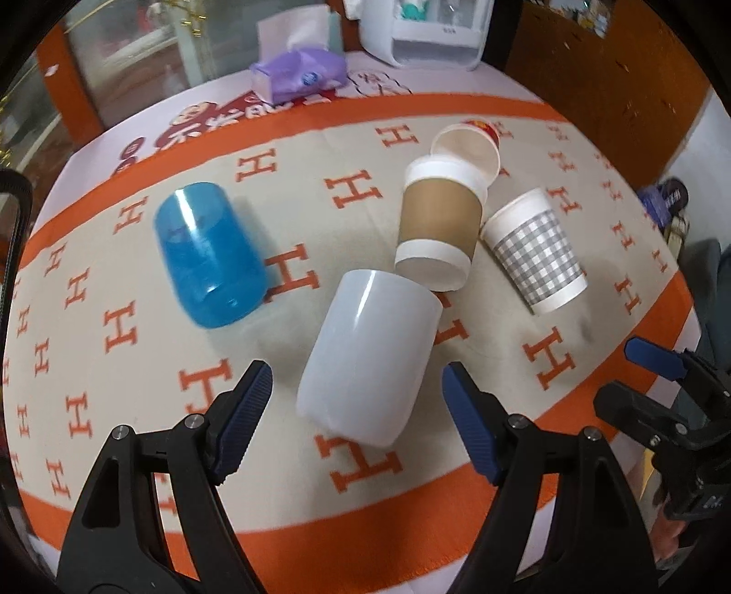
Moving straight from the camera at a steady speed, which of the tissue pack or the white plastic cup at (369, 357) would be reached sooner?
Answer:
the white plastic cup
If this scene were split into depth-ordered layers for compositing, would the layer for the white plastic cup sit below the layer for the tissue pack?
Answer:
no
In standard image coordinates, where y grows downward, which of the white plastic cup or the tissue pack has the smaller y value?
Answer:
the tissue pack
